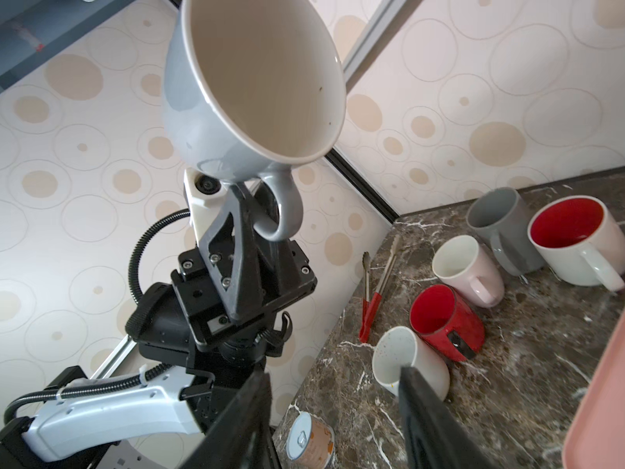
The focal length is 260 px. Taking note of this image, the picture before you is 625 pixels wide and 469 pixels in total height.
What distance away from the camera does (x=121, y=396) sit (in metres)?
0.302

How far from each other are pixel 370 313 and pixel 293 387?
34.8cm

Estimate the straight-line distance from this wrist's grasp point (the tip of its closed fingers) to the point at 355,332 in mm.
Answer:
626

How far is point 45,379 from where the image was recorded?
62.1 centimetres

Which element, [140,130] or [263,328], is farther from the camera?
[140,130]

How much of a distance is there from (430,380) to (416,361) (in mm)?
39

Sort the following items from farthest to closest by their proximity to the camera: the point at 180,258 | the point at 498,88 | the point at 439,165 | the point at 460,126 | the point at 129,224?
the point at 129,224 → the point at 439,165 → the point at 460,126 → the point at 498,88 → the point at 180,258

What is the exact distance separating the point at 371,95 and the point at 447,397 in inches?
23.50

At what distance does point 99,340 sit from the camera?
65.6cm

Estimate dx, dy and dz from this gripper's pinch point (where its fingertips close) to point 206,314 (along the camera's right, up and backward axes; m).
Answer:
(-0.084, -0.004, -0.105)

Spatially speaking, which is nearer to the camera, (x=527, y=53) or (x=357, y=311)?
(x=527, y=53)

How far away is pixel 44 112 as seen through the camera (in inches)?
25.75

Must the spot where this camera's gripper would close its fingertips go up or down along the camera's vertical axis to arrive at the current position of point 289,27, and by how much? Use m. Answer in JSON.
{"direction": "up", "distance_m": 0.151}

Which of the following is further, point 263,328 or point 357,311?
point 357,311

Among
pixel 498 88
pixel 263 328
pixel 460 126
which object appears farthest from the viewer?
pixel 460 126

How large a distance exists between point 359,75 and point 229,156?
22.62 inches

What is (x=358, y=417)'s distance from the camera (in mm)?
506

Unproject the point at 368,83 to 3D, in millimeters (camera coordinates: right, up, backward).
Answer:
(134, 328, -597)

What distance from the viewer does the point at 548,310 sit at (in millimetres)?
339

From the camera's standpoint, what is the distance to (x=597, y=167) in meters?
0.413

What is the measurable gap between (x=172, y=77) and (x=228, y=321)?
147mm

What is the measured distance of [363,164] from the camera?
84.1 centimetres

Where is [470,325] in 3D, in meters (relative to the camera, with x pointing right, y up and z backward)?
(0.238, -0.128, -0.374)

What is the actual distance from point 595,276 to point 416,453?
38.9 centimetres

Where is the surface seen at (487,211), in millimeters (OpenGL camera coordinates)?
(297, 36, -417)

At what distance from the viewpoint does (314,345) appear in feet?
2.705

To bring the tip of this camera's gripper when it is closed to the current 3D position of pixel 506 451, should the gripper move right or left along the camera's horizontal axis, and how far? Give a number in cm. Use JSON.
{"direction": "right", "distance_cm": 22.2}
